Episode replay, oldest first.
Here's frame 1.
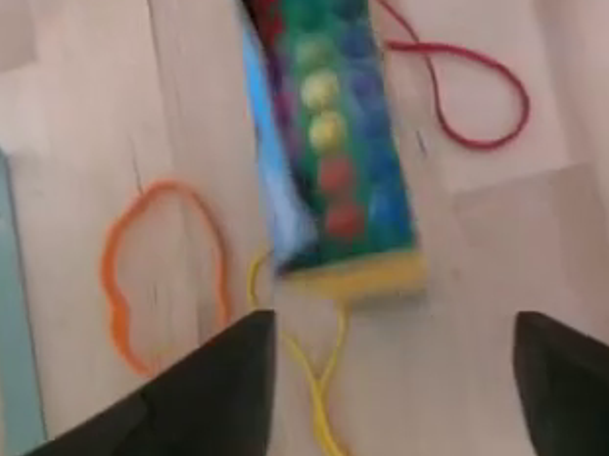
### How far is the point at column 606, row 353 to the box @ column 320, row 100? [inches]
3

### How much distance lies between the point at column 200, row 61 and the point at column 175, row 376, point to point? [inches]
7

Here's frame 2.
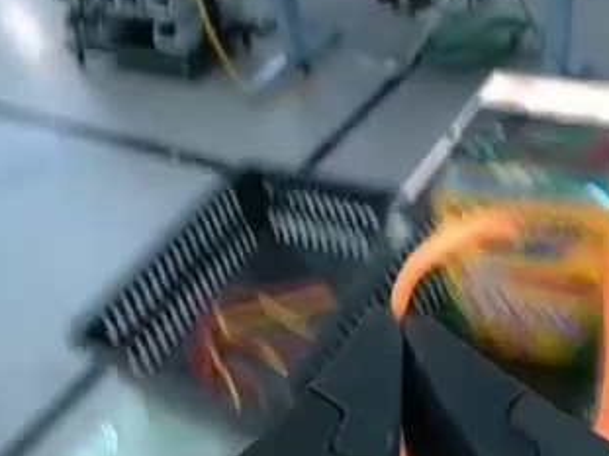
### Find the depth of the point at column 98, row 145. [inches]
106

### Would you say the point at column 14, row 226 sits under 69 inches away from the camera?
no

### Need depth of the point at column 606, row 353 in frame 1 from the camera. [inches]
3

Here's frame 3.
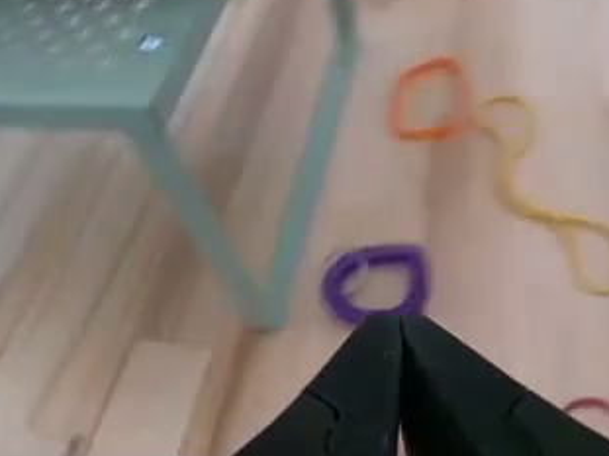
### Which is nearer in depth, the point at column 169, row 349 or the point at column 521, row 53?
point at column 169, row 349

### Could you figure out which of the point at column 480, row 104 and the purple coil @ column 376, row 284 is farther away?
point at column 480, row 104

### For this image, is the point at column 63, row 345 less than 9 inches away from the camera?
no

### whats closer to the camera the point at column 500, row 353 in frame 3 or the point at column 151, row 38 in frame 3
point at column 151, row 38 in frame 3

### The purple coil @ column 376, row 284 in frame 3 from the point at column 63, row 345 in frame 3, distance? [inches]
7

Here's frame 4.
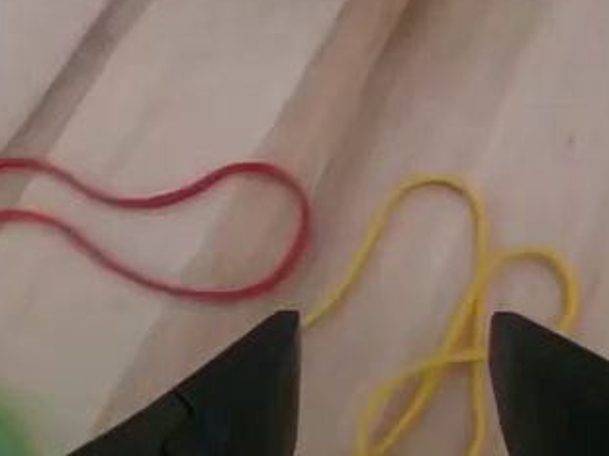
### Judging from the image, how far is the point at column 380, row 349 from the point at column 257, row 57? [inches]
3

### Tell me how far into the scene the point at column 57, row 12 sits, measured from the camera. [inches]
6

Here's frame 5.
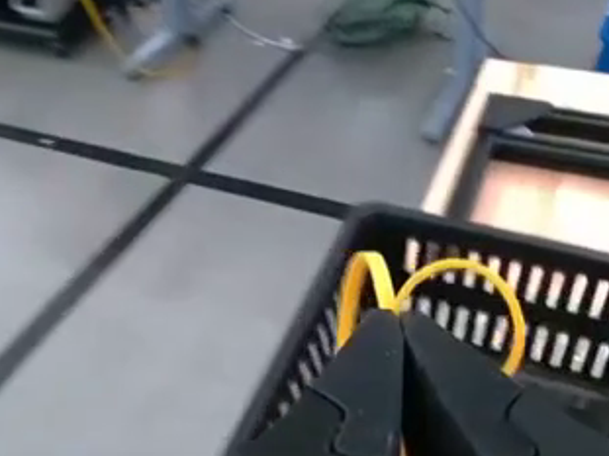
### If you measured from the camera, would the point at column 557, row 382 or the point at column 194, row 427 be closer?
point at column 557, row 382

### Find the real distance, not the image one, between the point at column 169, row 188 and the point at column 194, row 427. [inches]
33

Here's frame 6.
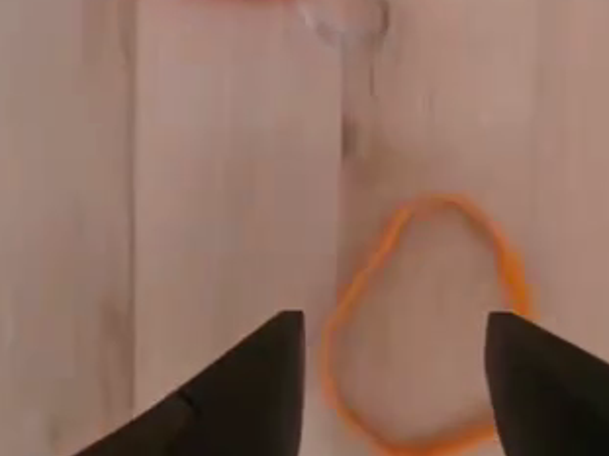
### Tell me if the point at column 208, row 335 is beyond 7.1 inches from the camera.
no

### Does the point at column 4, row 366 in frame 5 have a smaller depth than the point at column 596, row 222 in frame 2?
no

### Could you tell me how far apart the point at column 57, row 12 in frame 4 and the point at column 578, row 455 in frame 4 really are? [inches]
6

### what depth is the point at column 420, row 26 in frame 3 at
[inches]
17

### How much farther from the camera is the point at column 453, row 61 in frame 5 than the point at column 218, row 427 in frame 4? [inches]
91

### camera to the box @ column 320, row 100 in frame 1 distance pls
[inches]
5

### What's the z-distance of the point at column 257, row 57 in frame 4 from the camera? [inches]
6

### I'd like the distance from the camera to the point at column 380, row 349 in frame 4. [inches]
5

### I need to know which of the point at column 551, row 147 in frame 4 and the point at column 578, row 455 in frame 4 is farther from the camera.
point at column 551, row 147 in frame 4

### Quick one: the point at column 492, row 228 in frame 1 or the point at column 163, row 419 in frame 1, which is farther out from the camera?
point at column 492, row 228 in frame 1

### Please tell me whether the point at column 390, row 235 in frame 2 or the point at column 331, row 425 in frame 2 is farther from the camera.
point at column 390, row 235 in frame 2

